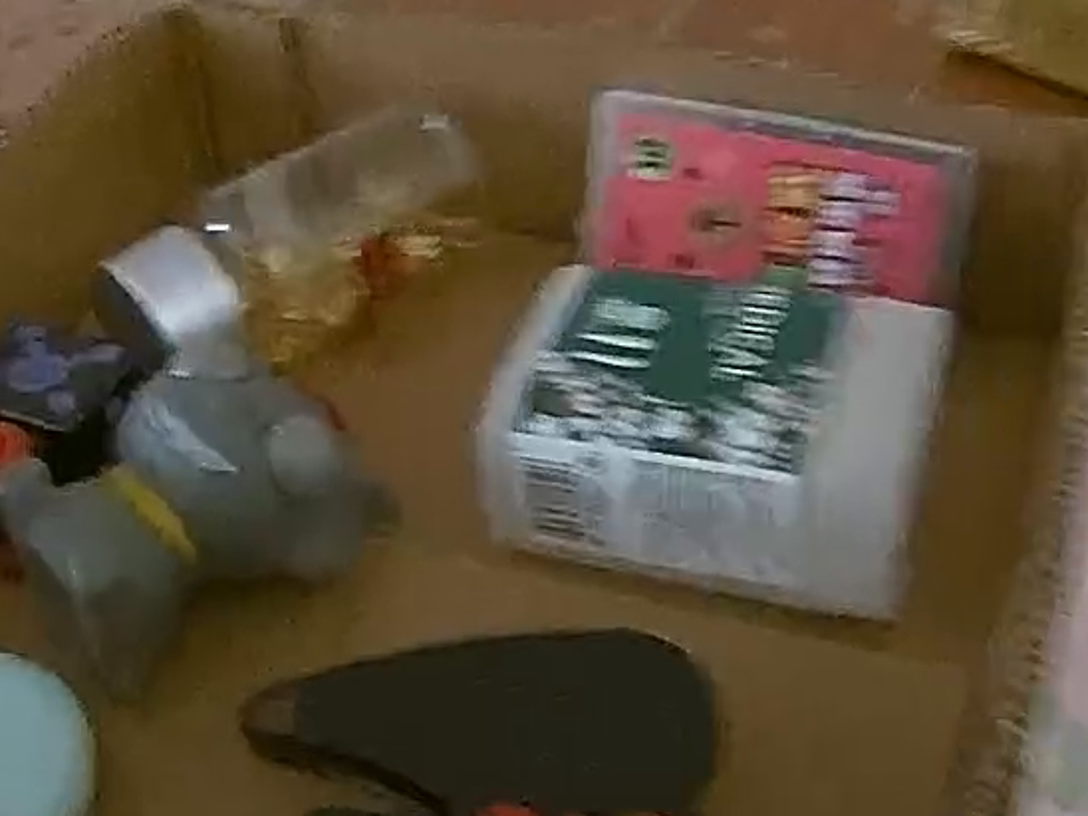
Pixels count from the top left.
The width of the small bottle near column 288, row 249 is 4 cm.
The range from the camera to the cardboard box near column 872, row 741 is 27 cm.
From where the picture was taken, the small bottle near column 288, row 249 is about 32 cm away.
